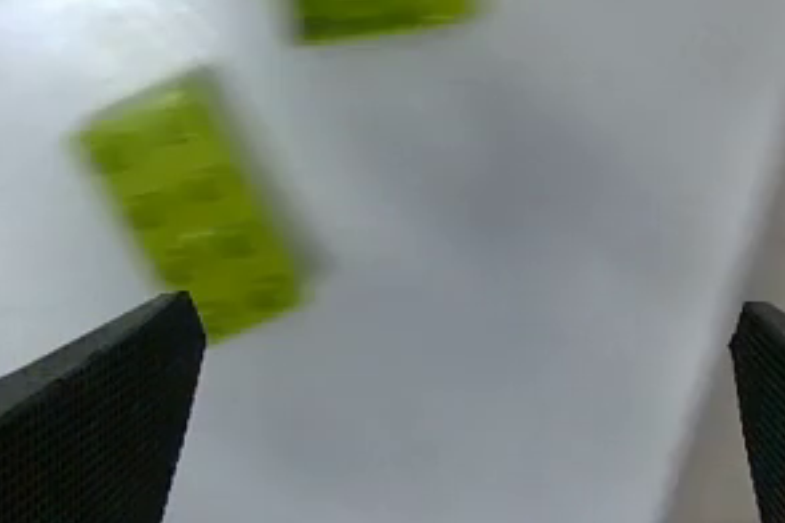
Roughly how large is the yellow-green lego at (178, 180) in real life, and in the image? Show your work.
True span ~ 6.3 cm
Endpoints: (138, 97), (248, 326)
Span in the image = sqrt((248 - 138)**2 + (326 - 97)**2) = 254 px
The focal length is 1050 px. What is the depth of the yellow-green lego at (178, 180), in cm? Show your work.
Depth = focal length * true span / span in the image = 1050 * 6.3 / 254 = 26.0 cm
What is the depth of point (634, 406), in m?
0.313
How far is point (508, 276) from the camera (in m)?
0.293
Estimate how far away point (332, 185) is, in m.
0.276
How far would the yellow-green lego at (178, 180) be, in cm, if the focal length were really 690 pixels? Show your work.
Depth = focal length * true span / span in the image = 690 * 6.3 / 254 = 17.1 cm
